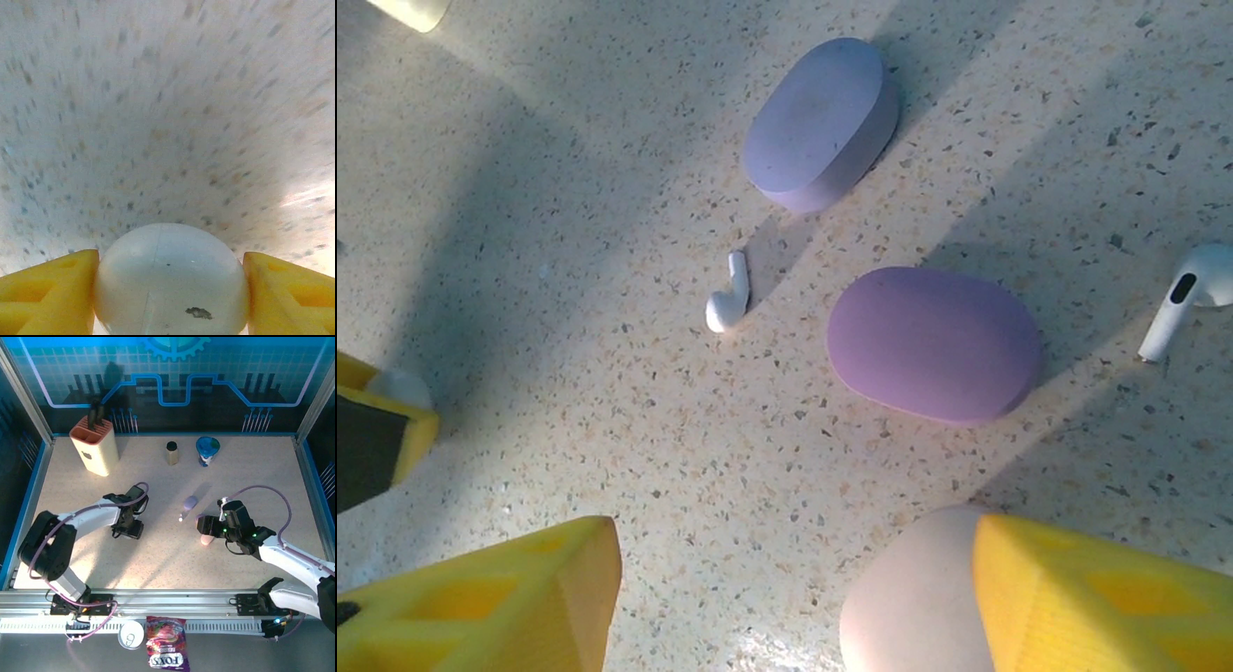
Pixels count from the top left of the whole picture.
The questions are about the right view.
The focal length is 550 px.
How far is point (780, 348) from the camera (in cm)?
20.2
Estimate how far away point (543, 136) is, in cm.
30.6
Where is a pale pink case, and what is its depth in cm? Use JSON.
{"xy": [911, 609], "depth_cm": 13.7}
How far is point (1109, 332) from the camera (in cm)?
15.0
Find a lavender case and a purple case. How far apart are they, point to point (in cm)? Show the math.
Lavender case: at (821, 119), depth ≈ 18.0 cm
Purple case: at (935, 344), depth ≈ 14.5 cm
Offset across the image ≈ 7.9 cm
Depth offset = 18.0 − 14.5 = 3.5 cm
Distance = √(offset across the image² + depth offset²) = √(7.9² + 3.5²) = 8.6 cm
